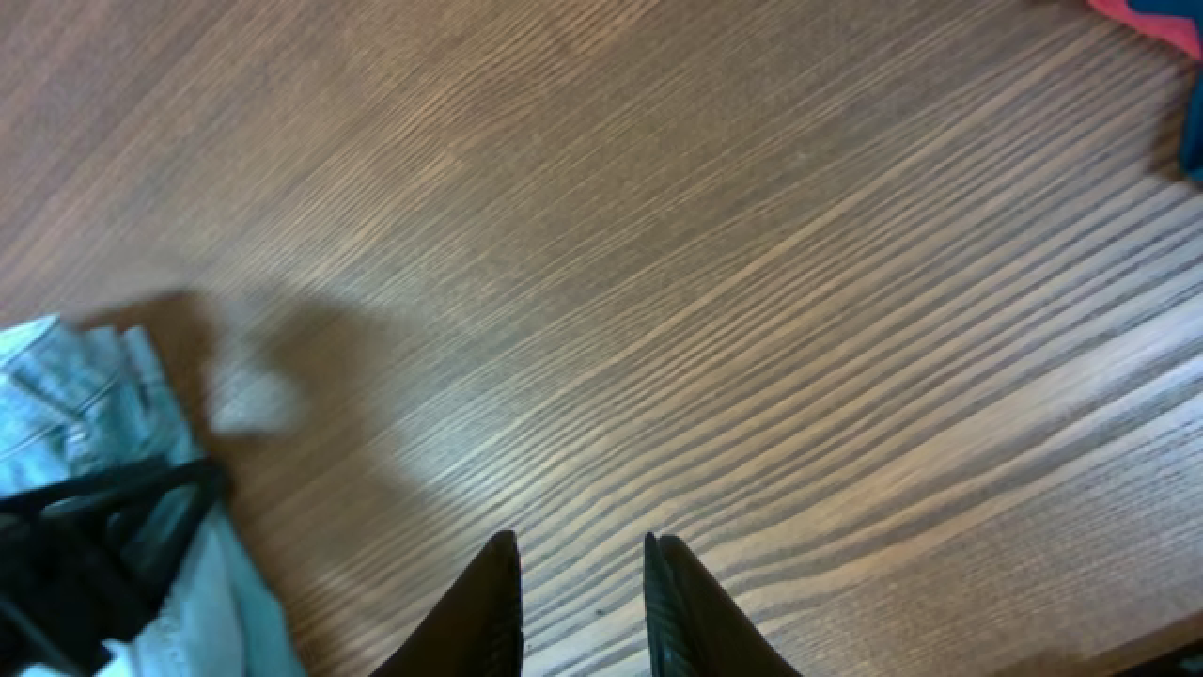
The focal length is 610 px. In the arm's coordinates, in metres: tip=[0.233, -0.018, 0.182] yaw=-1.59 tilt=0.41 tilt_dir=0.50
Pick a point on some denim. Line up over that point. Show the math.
Denim: at (89, 407)
Where the gripper would land: (687, 382)
Offset right in the image: about -0.331 m
Offset up in the image: about -0.024 m
Image right, in the arm's axes = (cos(yaw), sin(yaw)) = (cos(-1.59), sin(-1.59)) = (-0.019, -1.000)
Image up, in the arm's axes = (-sin(yaw), cos(yaw)) = (1.000, -0.019)
Move = offset right * image right + offset up * image up = -0.331 * (-0.019, -1.000) + (-0.024) * (1.000, -0.019) = (-0.018, 0.331) m
Target = tip + move = (0.233, -0.018) + (-0.018, 0.331) = (0.215, 0.313) m
Distance to move = sqrt((-0.018)^2 + 0.331^2) = 0.331 m
Already lined up (within 0.02 m)? 0.331 >= 0.02, so no
